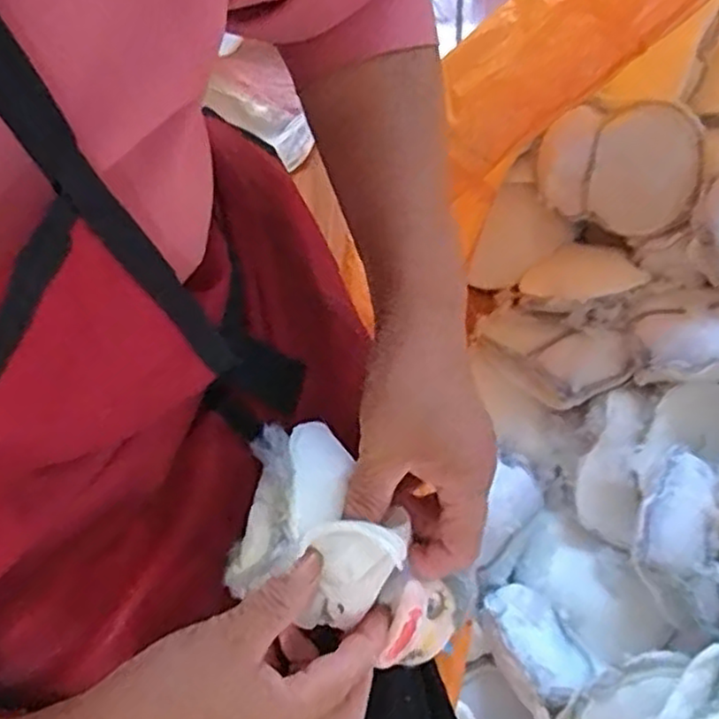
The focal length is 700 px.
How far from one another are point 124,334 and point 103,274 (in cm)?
2.8

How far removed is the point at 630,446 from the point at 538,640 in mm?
208

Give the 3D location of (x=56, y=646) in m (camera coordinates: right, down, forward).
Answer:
(-0.154, 0.145, 0.360)

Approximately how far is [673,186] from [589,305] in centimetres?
14.4

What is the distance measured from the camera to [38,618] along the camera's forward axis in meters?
0.355

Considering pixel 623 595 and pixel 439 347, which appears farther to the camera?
pixel 623 595

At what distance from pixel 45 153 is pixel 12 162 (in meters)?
0.012

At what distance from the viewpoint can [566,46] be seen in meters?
0.579

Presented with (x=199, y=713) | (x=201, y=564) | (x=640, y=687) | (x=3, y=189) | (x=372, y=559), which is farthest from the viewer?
(x=640, y=687)

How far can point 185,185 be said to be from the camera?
28.3cm

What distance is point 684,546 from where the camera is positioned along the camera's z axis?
2.089ft

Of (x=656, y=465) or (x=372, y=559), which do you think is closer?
(x=372, y=559)

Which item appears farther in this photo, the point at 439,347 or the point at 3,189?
the point at 439,347

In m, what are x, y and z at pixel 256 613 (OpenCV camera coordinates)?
(-0.049, 0.119, 0.336)

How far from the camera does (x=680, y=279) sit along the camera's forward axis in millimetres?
735

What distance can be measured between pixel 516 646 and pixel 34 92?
1.917ft

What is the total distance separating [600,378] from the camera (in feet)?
2.470

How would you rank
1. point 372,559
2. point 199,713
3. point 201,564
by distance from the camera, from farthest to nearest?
point 201,564, point 372,559, point 199,713

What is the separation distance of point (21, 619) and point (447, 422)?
23.2 cm

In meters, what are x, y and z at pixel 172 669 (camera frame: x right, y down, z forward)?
(-0.080, 0.132, 0.305)

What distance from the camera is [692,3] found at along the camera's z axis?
535mm

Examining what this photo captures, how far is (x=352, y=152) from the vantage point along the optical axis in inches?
14.72

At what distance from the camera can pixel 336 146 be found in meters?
0.383
